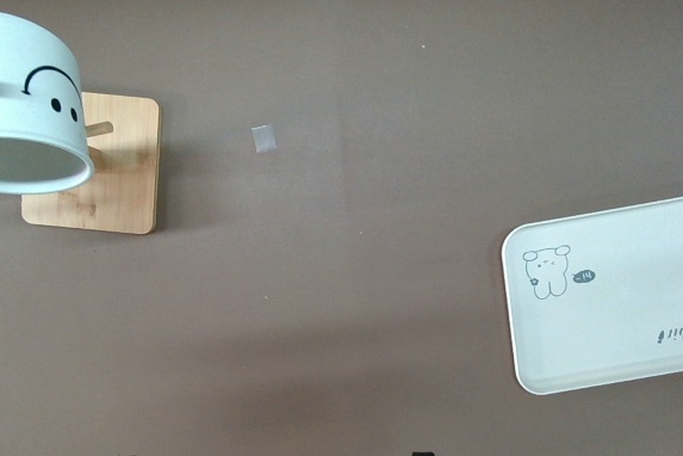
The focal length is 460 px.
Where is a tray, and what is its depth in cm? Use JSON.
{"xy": [594, 279], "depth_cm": 57.3}
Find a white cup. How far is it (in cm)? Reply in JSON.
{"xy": [11, 136], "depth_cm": 27.0}
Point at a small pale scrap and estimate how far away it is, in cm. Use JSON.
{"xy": [262, 133], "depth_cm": 55.4}
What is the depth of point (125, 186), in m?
0.554
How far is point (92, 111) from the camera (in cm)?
54.4
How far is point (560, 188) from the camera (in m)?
0.561
